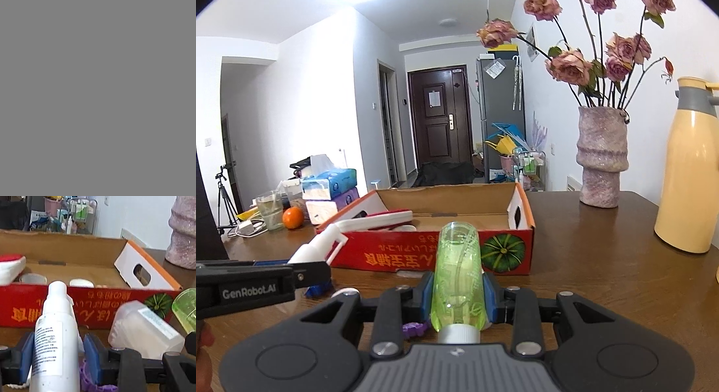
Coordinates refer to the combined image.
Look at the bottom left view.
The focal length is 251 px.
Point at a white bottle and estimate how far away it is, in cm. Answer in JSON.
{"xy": [55, 364], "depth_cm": 12.0}
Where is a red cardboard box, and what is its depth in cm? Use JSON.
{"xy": [2, 307], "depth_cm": 31.2}
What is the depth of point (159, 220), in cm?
124.6
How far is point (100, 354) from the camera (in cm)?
10.8
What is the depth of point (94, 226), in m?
2.194
